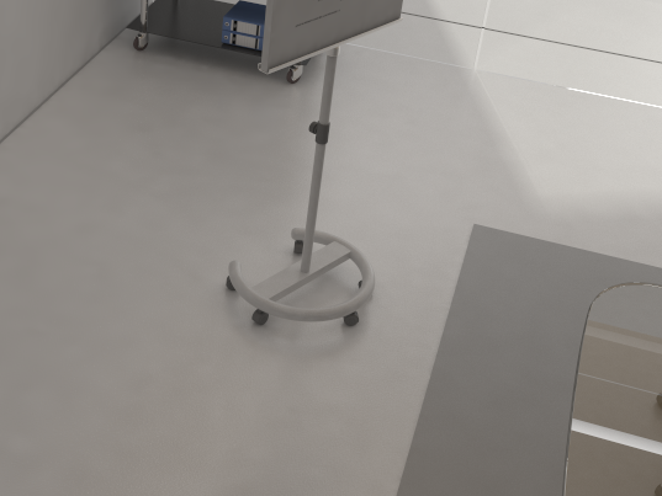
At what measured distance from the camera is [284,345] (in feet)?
12.8

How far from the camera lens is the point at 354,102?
17.9 feet

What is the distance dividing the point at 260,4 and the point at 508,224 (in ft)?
6.15

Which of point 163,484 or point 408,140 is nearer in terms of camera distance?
point 163,484

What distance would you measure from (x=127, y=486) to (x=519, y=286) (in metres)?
1.80

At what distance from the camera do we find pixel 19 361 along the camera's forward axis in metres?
3.65

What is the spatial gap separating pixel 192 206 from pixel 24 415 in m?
1.36

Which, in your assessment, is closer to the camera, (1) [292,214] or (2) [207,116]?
(1) [292,214]

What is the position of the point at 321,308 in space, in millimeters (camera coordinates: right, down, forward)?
(-37, 213, 3904)

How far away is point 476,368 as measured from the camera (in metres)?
3.91

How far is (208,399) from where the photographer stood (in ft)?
11.9

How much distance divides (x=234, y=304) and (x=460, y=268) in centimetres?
94

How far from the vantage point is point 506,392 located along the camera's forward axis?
3.83m

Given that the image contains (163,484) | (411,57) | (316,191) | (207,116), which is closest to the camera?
(163,484)

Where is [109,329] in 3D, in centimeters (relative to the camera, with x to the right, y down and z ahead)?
(-79, 29, 384)

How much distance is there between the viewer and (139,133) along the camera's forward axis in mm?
4973

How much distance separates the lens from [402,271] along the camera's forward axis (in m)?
4.34

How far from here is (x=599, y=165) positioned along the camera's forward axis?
5.21 m

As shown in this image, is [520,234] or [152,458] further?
[520,234]

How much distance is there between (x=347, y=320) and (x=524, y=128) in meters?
1.88

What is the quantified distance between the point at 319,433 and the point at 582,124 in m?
2.64

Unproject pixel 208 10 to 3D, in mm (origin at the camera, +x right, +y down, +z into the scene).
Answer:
(-663, -1298, 5873)

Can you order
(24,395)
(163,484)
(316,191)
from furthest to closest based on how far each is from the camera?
(316,191) > (24,395) > (163,484)
